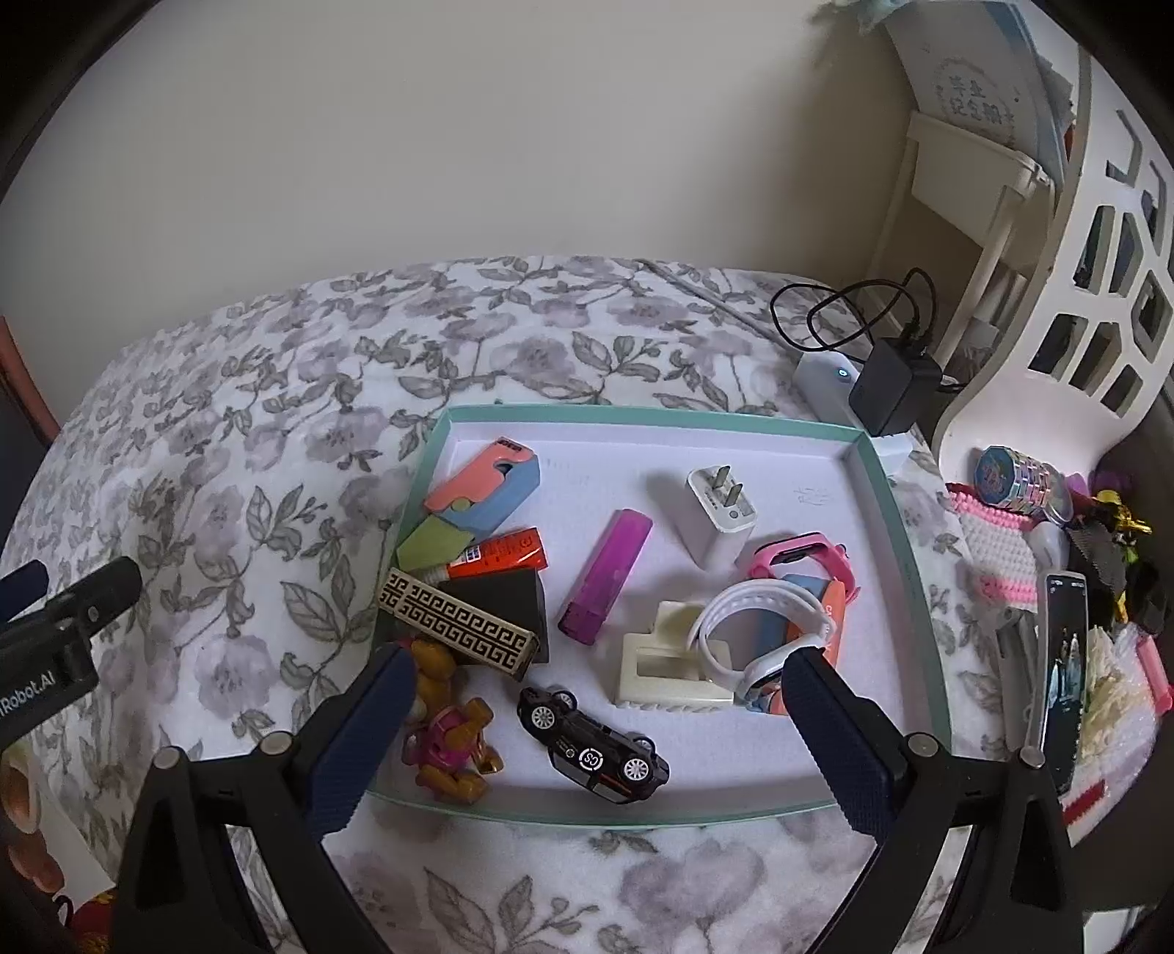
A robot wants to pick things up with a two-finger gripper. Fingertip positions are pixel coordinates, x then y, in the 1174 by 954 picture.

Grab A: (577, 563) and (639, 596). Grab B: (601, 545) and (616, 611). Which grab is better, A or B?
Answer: A

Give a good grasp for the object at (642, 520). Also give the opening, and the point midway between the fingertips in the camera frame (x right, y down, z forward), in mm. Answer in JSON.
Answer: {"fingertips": [[575, 561], [643, 592]], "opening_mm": 41, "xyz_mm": [7, 32, 245]}

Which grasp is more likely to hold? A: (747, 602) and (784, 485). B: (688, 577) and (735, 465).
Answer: B

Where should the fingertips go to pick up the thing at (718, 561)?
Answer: [[657, 517], [769, 515]]

